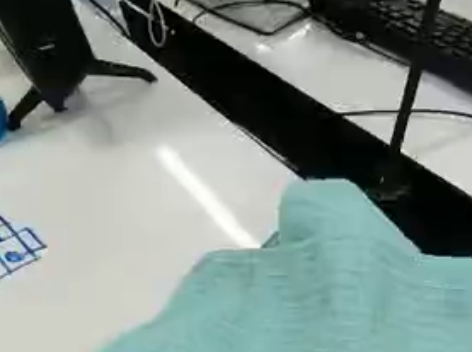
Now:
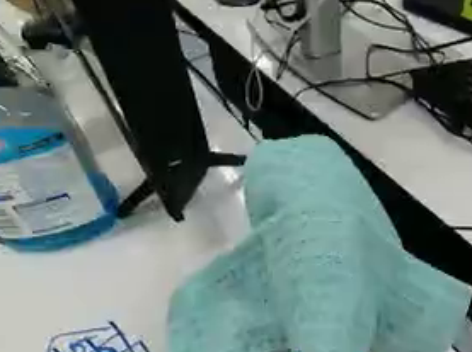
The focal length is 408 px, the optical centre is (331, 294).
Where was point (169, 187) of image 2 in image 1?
[44, 77]
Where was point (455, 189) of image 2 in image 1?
[346, 84]
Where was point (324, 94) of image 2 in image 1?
[221, 16]
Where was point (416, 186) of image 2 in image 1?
[308, 84]
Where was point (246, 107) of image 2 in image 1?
[151, 45]
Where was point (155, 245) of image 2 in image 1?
[44, 148]
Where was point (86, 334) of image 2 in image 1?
out of view
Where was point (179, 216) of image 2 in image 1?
[60, 107]
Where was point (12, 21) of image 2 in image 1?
out of view
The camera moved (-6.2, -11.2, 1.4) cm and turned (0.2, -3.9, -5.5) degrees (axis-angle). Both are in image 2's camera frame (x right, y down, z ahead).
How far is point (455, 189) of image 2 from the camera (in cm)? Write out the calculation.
Match in image 1: (346, 84)
Lens distortion: small
With the camera's turn undone = (346, 84) rotated by (-0.2, 3.9, 5.5) degrees = (394, 88)
Shift in y = 88 − 189 = -101 px
Pixels from centre = 88 − 294 = -206 px
Depth = (focal length × move down − pixels from centre × move ahead) ÷ shift = (408 × (-11.2) − (-206) × 1.4) ÷ (-101) = (-4569.6 − (-288.4)) ÷ (-101) = -4281.2 ÷ (-101) = 42.4 cm
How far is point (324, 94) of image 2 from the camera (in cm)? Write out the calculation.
Match in image 1: (221, 16)
Lens distortion: small
With the camera's turn undone = (221, 16) rotated by (-0.2, 3.9, 5.5) degrees = (277, 14)
Shift in y = 14 − 94 = -80 px
Pixels from centre = 14 − 294 = -280 px
Depth = (focal length × move down − pixels from centre × move ahead) ÷ shift = (408 × (-11.2) − (-280) × 1.4) ÷ (-80) = (-4569.6 − (-392)) ÷ (-80) = -4177.6 ÷ (-80) = 52.2 cm
